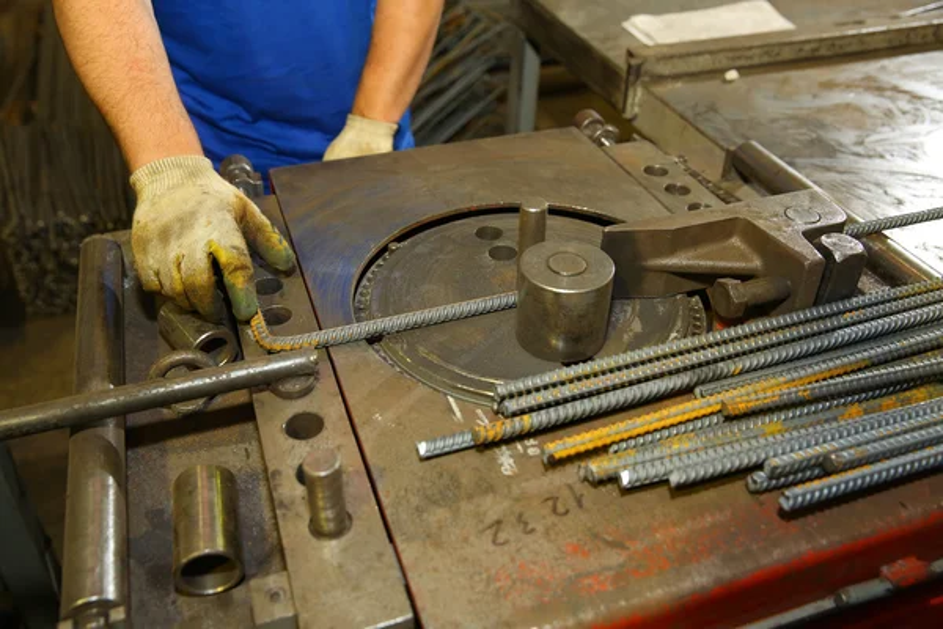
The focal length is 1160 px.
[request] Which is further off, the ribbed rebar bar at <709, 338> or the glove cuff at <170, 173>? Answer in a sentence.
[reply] Of the two, the ribbed rebar bar at <709, 338> and the glove cuff at <170, 173>, the farther is the glove cuff.
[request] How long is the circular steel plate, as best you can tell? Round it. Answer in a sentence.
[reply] Taking its longest dimension, the circular steel plate measures about 0.4 metres.
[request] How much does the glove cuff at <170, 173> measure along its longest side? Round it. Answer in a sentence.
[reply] Taking its longest dimension, the glove cuff at <170, 173> measures about 0.1 metres.
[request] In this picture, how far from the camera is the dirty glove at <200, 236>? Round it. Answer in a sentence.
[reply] Seen from the camera, the dirty glove at <200, 236> lies at a depth of 1.2 metres.
